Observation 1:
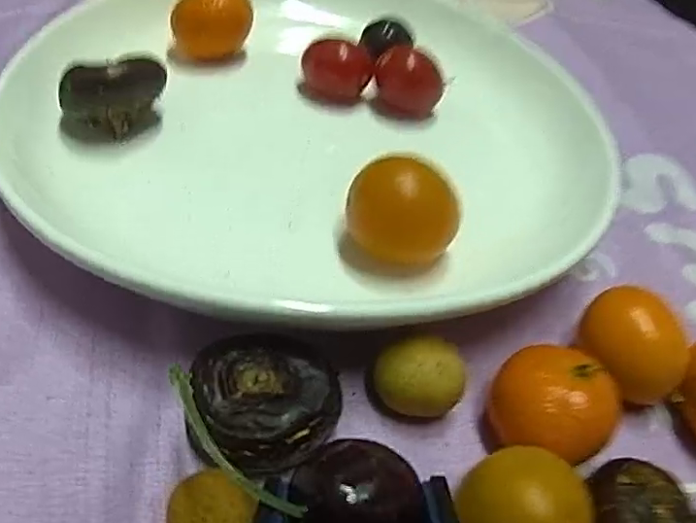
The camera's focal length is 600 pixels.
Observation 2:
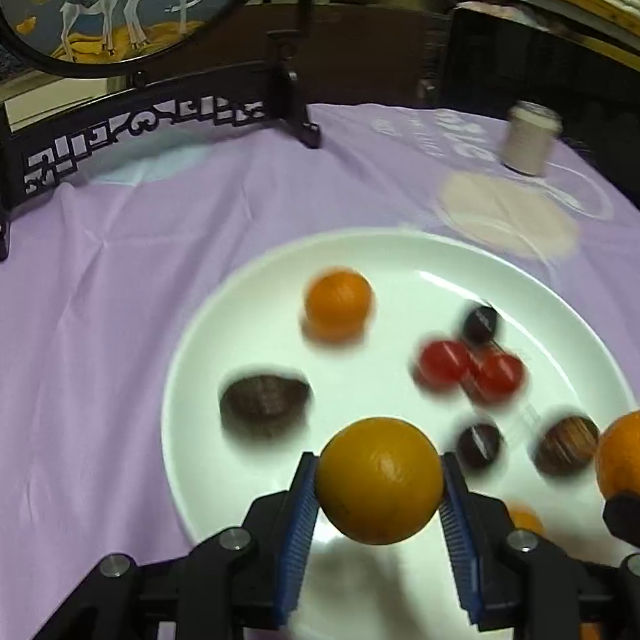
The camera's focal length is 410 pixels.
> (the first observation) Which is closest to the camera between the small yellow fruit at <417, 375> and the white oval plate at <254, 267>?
The small yellow fruit, by the look of it.
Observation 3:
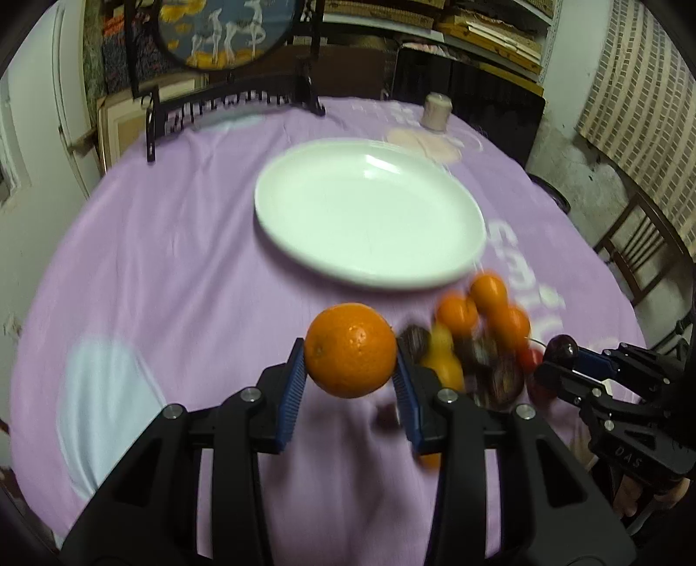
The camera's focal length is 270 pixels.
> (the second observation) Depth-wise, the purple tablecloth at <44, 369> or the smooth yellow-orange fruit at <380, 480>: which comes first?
The smooth yellow-orange fruit is closer.
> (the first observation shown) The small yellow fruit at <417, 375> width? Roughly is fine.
Something like 1 inch.
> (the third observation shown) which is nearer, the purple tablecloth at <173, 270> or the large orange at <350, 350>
The large orange is nearer.
